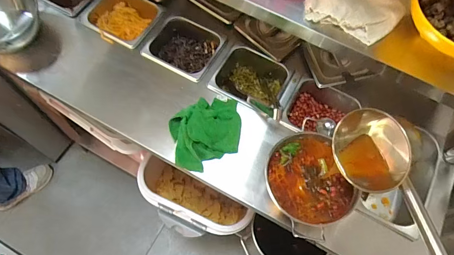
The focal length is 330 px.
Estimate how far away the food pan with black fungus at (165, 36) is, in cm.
87.0
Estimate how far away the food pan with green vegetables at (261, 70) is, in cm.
85.0
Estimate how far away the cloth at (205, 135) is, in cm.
72.9
